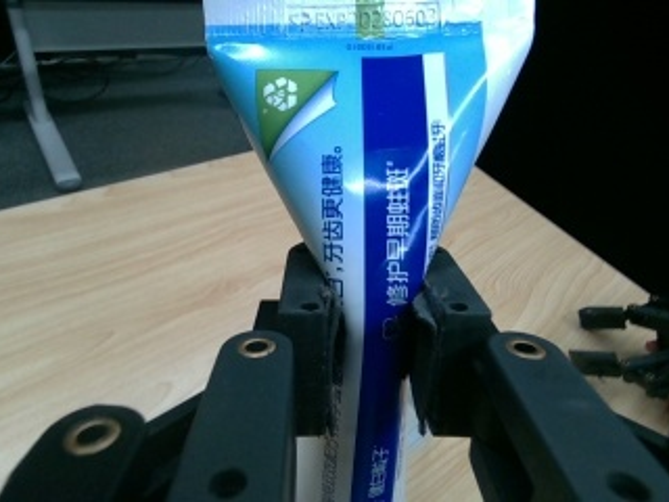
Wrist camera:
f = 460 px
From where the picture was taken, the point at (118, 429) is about 58 mm away.
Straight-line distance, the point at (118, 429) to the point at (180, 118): 1812 mm.
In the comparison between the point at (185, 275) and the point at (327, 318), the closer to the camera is the point at (327, 318).
